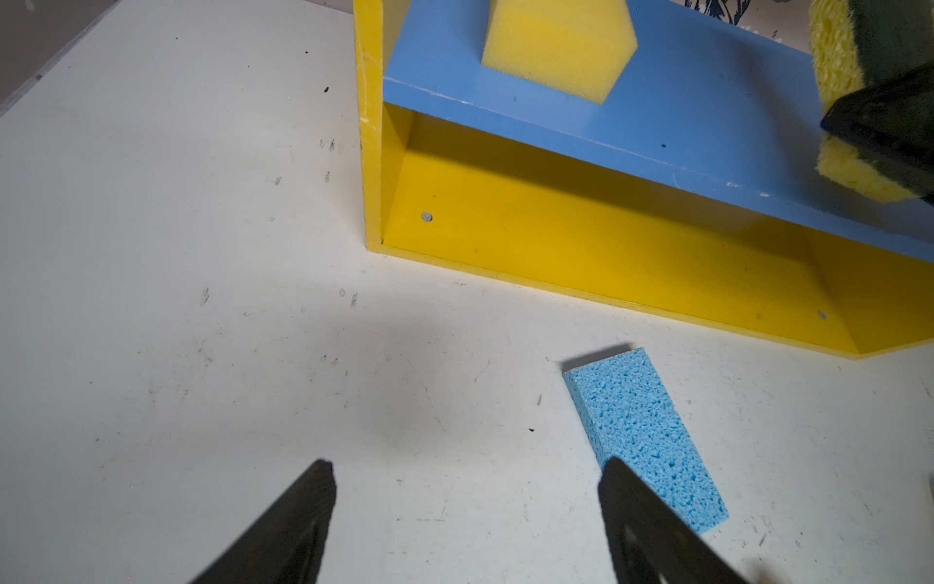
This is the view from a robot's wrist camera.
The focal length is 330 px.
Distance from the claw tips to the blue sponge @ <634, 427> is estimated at 20 cm.
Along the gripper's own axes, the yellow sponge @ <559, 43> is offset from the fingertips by 5 cm to the right, 11 cm up and 13 cm forward.
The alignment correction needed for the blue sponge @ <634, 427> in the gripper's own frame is 12 cm to the right and 11 cm down.
